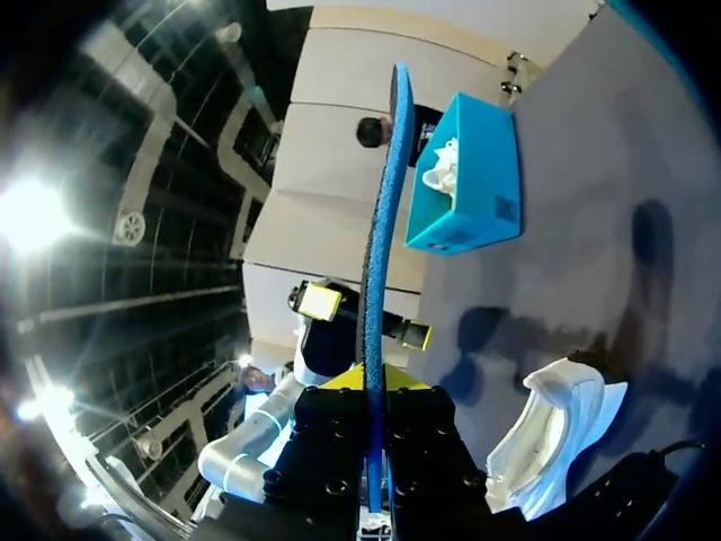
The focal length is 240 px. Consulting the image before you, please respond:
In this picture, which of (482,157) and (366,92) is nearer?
(482,157)

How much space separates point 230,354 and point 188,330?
5.721ft

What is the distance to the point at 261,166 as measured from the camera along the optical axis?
4909 mm

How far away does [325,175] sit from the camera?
178.9 centimetres

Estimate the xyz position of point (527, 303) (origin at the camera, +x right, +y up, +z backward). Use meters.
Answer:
(0.246, -0.043, -0.327)

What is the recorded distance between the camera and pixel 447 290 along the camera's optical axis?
67.8 cm

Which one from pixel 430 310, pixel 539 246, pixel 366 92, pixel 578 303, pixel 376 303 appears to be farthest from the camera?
pixel 366 92

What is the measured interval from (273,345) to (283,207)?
122.8 centimetres

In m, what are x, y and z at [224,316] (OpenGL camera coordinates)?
(-3.748, -0.962, -4.971)

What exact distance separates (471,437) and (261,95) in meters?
6.255

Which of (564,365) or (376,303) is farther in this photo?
(564,365)

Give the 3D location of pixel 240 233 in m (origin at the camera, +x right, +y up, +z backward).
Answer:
(-3.296, 1.058, -5.039)

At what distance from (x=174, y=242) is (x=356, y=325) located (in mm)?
4763

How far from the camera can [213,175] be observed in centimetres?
363.2

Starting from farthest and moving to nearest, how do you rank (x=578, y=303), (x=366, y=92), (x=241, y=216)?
(x=241, y=216) → (x=366, y=92) → (x=578, y=303)

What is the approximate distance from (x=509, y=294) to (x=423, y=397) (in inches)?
14.75

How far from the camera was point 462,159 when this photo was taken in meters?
0.357

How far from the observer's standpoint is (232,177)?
13.656 feet

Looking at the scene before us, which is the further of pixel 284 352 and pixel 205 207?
pixel 205 207

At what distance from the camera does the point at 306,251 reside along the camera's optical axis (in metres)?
1.685

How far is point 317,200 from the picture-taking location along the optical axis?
182.4 centimetres

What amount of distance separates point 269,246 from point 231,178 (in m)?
3.914

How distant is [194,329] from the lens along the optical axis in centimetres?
399.0
